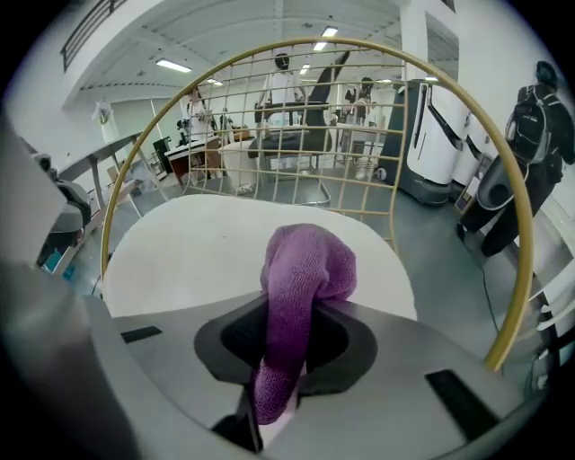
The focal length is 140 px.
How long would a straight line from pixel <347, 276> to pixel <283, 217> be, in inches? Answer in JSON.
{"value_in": 5.1}
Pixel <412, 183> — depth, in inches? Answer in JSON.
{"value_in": 36.2}
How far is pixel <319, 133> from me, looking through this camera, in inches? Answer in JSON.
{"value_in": 26.7}
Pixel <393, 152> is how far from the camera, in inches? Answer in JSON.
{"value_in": 40.3}
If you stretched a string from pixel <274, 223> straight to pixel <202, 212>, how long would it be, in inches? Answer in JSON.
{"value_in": 5.1}
